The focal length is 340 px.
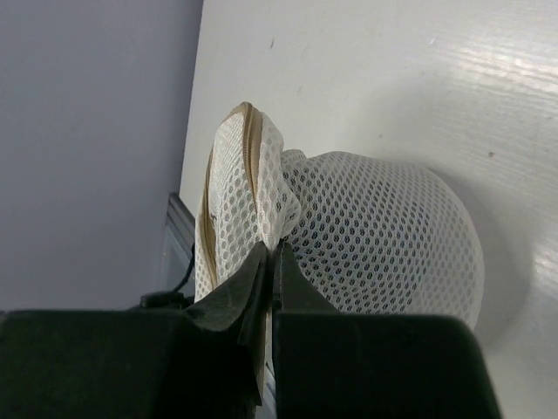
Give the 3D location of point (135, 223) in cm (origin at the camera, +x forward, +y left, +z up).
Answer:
(68.3, 30.1, -3.1)

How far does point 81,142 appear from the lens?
56.3 cm

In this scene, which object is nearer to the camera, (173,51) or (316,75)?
(316,75)

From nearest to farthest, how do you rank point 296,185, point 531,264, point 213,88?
1. point 296,185
2. point 531,264
3. point 213,88

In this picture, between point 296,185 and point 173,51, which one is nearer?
point 296,185

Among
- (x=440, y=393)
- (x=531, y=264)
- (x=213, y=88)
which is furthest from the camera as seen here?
(x=213, y=88)

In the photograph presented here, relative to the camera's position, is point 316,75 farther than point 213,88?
No

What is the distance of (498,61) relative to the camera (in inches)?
8.13

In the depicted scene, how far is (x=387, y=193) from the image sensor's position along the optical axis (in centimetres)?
17.1

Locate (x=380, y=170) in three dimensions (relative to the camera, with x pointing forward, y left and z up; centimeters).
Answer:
(18.3, -5.0, 2.0)

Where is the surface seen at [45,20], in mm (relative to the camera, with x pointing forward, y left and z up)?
(470, 333, 259)

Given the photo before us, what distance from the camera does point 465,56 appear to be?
0.22 m

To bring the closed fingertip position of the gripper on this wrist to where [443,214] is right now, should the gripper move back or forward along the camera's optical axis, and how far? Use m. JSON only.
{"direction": "forward", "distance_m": 0.032}

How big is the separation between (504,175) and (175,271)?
0.63 meters

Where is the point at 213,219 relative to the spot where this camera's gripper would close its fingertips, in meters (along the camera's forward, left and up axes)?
(0.027, 0.032, 0.012)

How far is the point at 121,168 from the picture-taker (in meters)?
0.62

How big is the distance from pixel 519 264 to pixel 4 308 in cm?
78.8

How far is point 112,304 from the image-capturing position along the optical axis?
0.74 m

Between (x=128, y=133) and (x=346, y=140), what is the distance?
0.45 m

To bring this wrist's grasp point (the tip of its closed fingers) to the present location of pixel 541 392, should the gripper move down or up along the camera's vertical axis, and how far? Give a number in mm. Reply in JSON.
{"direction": "down", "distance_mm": 89}

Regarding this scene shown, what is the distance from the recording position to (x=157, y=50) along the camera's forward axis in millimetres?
564

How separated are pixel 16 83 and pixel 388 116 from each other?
0.52 metres

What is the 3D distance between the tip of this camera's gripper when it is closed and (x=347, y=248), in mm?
33

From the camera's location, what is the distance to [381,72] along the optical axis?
275 mm

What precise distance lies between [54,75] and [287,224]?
1.769 ft

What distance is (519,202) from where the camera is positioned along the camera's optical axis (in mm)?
200
